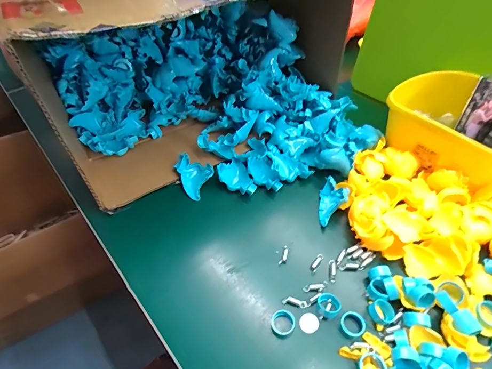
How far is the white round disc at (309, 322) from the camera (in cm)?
34.2
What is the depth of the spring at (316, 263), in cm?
38.5
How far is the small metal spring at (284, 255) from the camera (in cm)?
39.4
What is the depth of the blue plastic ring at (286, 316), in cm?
34.0
